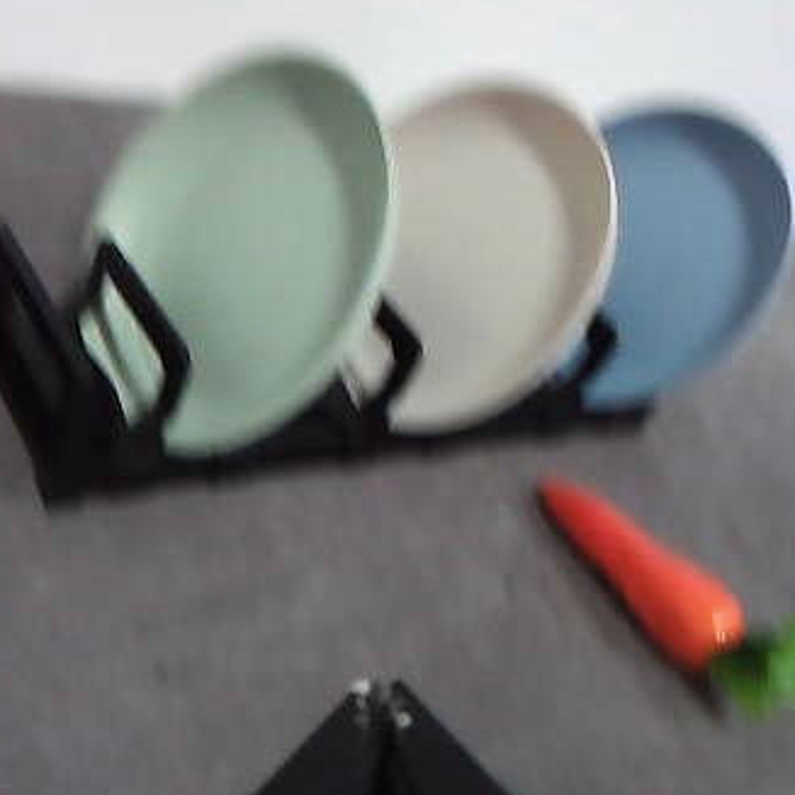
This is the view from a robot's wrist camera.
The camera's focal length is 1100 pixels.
**Question:** What's the left-right separation from the fingertips to the black rack seen at (83,441)?
**Answer:** Taken left-right from the claw, the black rack seen at (83,441) is located 130 mm to the left.

**Question:** Give the horizontal offset in the image from the fingertips to the carrot.
**Answer:** The horizontal offset in the image from the tool tip to the carrot is 150 mm to the right.

**Question:** How far ahead of the fingertips, along the approach axis, is the black rack seen at (83,441)?
**Answer:** The forward distance from the fingertips along the tool axis to the black rack seen at (83,441) is 348 mm.

**Question:** The carrot: how far in front of the fingers, along the direction the hand points?
**Answer:** The axial distance from the jaws to the carrot is 379 mm.

